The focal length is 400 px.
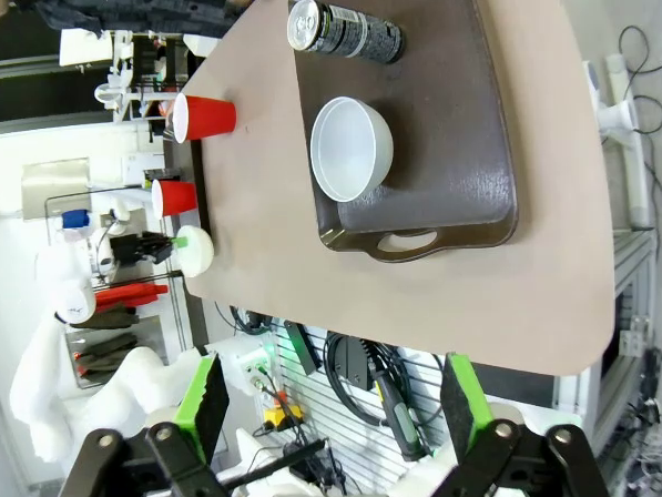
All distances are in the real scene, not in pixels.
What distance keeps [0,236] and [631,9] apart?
5.208 meters

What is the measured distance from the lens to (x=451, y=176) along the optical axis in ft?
1.259

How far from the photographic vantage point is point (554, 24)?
0.265 metres

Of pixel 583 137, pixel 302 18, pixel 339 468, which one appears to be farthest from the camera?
pixel 339 468

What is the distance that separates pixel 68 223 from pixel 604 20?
4.603 m

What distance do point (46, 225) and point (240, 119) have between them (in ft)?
13.490

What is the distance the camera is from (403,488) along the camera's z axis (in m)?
0.415

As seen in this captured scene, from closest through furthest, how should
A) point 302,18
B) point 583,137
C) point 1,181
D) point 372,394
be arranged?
point 583,137 < point 302,18 < point 372,394 < point 1,181

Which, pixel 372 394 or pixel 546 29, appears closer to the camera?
pixel 546 29

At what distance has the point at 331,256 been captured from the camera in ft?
1.877

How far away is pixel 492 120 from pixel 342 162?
19.5 centimetres

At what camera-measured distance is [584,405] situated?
1.378ft

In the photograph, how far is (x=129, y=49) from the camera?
270.6cm

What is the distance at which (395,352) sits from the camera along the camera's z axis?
2.324 feet

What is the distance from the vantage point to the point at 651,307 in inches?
34.91

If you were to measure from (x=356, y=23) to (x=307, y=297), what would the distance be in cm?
42.2

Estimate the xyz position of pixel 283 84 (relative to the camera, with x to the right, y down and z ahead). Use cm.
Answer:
(-7.6, -26.3, 60.9)

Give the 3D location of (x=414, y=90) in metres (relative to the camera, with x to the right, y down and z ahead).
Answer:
(0.088, -0.168, 0.399)

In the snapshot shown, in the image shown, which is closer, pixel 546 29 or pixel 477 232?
pixel 546 29

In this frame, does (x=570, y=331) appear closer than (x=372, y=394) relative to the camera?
Yes

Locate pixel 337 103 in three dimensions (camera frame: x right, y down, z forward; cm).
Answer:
(0.8, -16.2, 43.0)

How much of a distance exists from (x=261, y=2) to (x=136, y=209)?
409.5 cm

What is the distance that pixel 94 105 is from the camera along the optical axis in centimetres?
387.6
